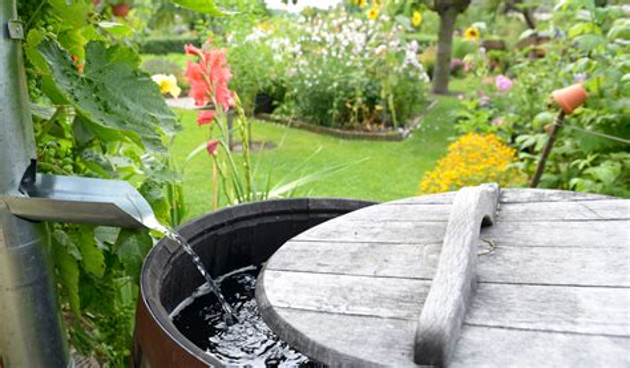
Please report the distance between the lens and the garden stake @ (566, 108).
The scene depth at the garden stake @ (566, 108) is 4.07 metres.
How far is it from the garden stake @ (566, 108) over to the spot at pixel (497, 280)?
The straight-line distance between the garden stake @ (566, 108) and the spot at pixel (497, 280) is 1.84 metres.
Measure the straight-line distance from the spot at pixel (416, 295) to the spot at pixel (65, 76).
The vector from the spot at pixel (416, 295) to the spot at pixel (65, 76) has a length of 1.17 metres.
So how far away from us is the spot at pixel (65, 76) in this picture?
From the lens, the spot at pixel (65, 76) is about 2.59 metres away.
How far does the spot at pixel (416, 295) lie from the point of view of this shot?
By my estimate, the spot at pixel (416, 295) is 2.41 metres from the camera.
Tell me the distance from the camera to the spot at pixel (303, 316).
The image puts the spot at pixel (303, 316) at a depth of 2.35 metres.
